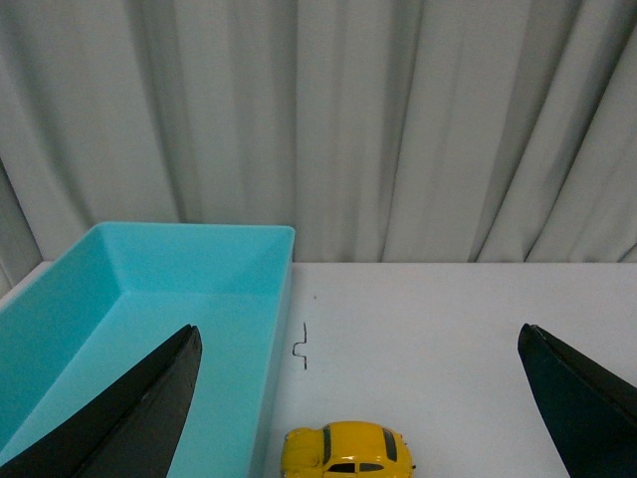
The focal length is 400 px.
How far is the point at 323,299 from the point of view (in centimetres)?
51.4

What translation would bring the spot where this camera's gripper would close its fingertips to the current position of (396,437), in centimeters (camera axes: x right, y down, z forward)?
(5.5, 13.6, 22.1)

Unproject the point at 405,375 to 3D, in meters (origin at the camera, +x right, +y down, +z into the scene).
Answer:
(0.091, 0.137, 0.414)

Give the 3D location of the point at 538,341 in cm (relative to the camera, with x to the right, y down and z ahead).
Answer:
(5.2, 2.3, 9.3)

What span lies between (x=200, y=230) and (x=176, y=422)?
0.40 m

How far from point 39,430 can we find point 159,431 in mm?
371

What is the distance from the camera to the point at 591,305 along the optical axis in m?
0.52

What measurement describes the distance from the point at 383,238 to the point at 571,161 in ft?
0.85

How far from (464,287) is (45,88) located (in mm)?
566

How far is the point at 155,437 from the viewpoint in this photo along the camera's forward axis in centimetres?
7.8

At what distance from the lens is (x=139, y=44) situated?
410 millimetres

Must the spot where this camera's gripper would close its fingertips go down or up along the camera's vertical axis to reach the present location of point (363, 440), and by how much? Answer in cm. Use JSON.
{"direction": "down", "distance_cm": 13.0}

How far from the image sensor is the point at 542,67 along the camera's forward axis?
17.54 inches

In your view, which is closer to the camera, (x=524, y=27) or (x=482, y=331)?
(x=524, y=27)

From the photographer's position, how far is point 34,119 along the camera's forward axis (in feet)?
1.47

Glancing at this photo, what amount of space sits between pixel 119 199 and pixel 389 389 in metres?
0.40

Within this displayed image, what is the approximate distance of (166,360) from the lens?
82mm

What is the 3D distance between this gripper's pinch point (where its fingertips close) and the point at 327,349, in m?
0.35

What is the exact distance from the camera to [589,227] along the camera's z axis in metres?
0.55

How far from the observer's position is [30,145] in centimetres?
46.5

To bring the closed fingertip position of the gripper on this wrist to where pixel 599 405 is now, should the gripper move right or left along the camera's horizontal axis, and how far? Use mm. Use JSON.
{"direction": "right", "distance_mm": 45}

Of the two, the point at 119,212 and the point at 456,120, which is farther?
the point at 119,212

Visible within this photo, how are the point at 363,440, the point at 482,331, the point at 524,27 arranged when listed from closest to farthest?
1. the point at 363,440
2. the point at 524,27
3. the point at 482,331

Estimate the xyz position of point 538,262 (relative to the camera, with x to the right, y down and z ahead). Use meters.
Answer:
(0.334, 0.027, 0.596)

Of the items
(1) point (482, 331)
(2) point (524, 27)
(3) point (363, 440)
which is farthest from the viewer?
(1) point (482, 331)

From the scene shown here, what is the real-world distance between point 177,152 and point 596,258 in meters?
0.62
